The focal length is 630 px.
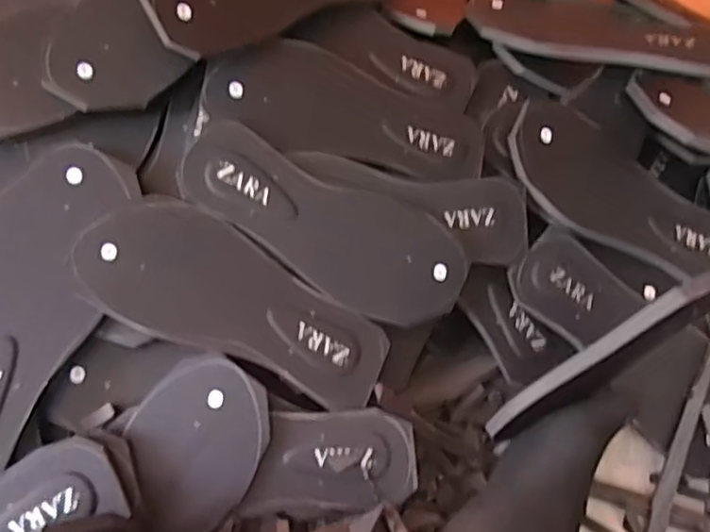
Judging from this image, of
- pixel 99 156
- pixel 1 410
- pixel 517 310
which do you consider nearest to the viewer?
pixel 1 410

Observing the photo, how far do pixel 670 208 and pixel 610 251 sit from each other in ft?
0.285

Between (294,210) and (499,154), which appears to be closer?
(294,210)

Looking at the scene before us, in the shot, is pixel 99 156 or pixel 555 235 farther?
pixel 555 235

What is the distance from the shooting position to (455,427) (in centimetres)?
55.3

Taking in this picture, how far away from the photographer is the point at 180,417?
473 millimetres

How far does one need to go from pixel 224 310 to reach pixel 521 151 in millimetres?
297

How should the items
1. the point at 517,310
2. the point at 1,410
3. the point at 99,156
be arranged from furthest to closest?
the point at 517,310, the point at 99,156, the point at 1,410

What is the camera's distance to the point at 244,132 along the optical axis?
0.512 metres

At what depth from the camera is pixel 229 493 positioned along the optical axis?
0.472 meters

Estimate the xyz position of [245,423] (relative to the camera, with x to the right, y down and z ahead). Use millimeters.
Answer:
(-83, 119, 474)

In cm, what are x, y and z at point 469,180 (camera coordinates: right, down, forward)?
(10.1, -7.5, 55.1)

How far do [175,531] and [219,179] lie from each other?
269mm

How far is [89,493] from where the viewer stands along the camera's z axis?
0.438 m

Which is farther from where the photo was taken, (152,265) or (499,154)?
(499,154)

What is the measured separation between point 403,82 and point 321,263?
19.5cm

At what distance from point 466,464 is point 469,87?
0.347 meters

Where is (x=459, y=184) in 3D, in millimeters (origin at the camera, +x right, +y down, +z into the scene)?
(92, -72, 550)

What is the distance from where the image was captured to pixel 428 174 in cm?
55.1

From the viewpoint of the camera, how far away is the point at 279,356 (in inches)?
19.30

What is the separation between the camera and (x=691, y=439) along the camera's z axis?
529 mm

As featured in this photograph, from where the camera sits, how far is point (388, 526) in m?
0.475

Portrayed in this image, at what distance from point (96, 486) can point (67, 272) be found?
15.5 cm
